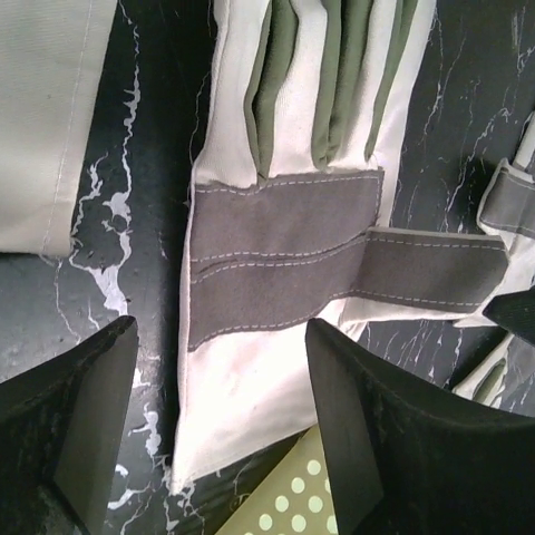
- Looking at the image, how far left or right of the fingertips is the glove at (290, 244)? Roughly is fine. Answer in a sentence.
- Taken left-right from the claw, the glove at (290, 244) is located 3 centimetres right.
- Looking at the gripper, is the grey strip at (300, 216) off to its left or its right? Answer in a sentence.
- The lateral correction needed for the grey strip at (300, 216) is to the right.
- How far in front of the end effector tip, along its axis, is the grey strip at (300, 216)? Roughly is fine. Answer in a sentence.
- Projected onto the approach axis, the distance from the fingertips to the grey strip at (300, 216) comes to 6 centimetres.
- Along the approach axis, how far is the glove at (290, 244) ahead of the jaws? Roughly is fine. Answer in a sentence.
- For the fingertips to be even with the glove at (290, 244), the arm must advance 6 centimetres.
